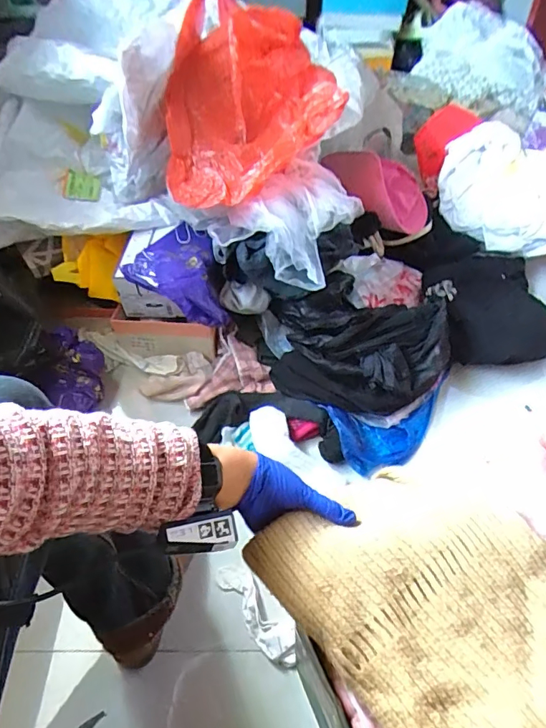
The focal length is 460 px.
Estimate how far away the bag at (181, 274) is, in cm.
107.5
